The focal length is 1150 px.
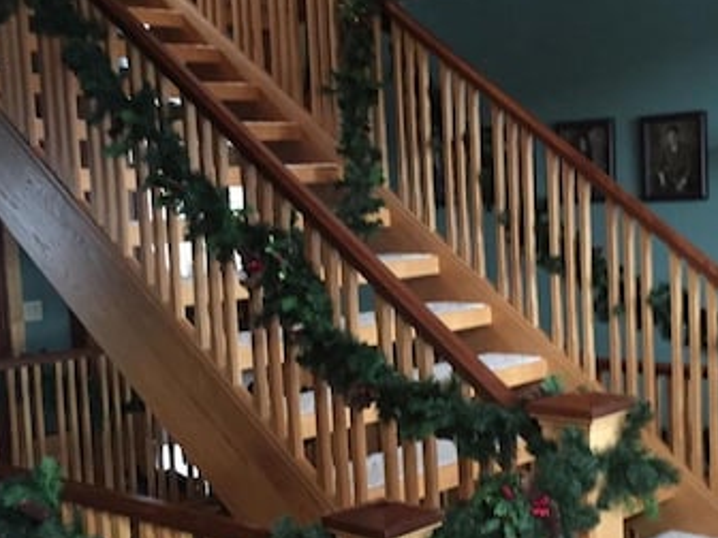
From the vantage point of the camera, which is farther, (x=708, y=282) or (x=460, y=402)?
(x=708, y=282)

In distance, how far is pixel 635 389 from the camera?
4.19 metres

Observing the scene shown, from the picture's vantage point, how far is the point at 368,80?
185 inches

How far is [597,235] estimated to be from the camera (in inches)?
230

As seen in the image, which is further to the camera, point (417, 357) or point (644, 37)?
point (644, 37)

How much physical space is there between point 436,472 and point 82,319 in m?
1.57

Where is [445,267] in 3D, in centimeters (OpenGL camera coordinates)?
(34, 0, -455)

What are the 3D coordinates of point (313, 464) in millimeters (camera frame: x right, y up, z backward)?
(-136, -580, -3384)

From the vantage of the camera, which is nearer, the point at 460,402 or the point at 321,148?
the point at 460,402

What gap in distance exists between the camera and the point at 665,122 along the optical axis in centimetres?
556

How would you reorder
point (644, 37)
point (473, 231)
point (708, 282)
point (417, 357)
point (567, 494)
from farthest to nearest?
point (644, 37)
point (473, 231)
point (708, 282)
point (417, 357)
point (567, 494)

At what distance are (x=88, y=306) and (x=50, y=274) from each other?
250 millimetres

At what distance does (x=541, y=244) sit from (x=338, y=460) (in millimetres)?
1534

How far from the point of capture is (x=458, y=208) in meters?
4.91

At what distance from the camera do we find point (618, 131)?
5.79 metres

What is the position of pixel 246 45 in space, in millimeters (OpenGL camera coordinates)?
(-502, 999, -5224)

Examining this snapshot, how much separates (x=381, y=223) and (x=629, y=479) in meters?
2.19

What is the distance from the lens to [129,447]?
635cm

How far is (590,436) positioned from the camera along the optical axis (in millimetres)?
2590

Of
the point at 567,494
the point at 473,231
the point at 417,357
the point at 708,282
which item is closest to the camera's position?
the point at 567,494

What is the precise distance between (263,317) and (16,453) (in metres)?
3.43

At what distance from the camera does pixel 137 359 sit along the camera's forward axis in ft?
12.5

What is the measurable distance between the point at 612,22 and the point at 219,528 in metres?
4.03
